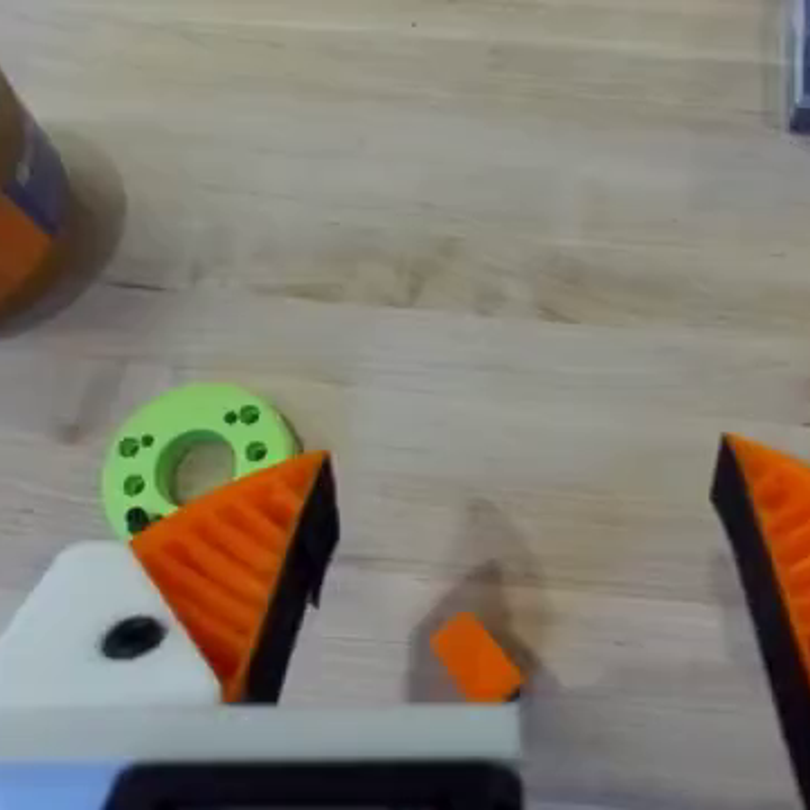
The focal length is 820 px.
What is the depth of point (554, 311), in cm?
43.2
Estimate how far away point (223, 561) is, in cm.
14.2
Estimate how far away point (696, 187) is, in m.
0.456
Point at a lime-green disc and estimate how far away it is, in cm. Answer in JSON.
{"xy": [187, 457], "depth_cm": 40.3}
